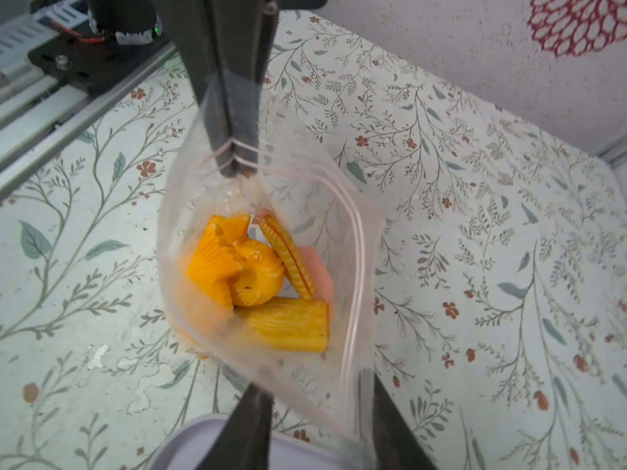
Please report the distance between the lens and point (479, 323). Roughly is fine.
27 centimetres
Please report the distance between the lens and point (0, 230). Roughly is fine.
20 centimetres
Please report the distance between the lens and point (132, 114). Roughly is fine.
27 centimetres
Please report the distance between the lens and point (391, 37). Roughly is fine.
51 centimetres
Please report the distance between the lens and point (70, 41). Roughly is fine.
28 centimetres
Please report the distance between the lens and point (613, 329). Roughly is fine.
31 centimetres
